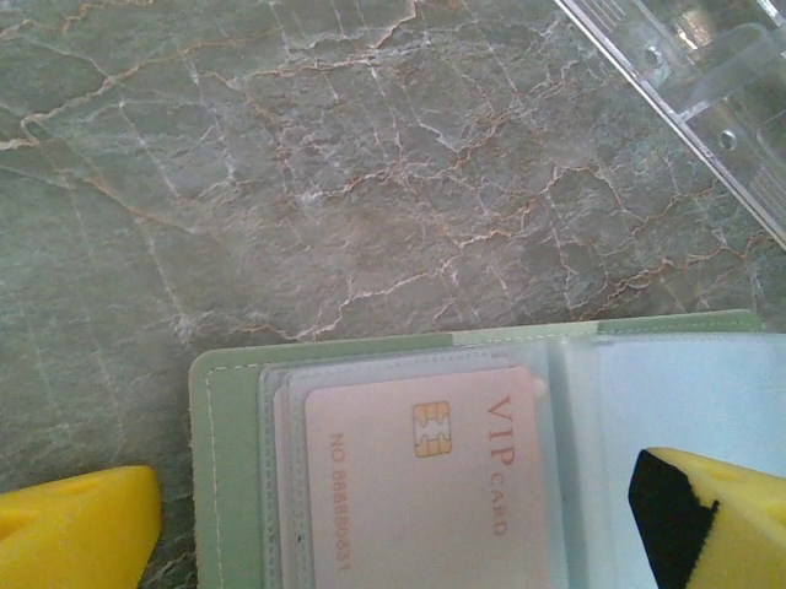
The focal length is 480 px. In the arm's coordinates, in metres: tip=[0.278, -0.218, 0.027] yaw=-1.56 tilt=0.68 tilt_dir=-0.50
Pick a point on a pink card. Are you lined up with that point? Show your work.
Pink card: at (418, 480)
Spot straight below the gripper: (379, 465)
Gap right in the picture ≈ 0.009 m
Gap up in the picture ≈ -0.004 m
Picture right, in the arm's axes = (cos(yaw), sin(yaw)) = (cos(-1.56), sin(-1.56)) = (0.011, -1.000)
Picture up, in the arm's axes = (-sin(yaw), cos(yaw)) = (1.000, 0.011)
Move = gap right · picture right + gap up · picture up = 0.009 · (0.011, -1.000) + (-0.004) · (1.000, 0.011) = (-0.004, -0.009) m
New position = tip + move = (0.278, -0.218) + (-0.004, -0.009) = (0.274, -0.227) m
Distance to move = √((-0.004)² + (-0.009)²) = 0.010 m
Lined up (within 0.02 m)? 0.010 < 0.02, so yes
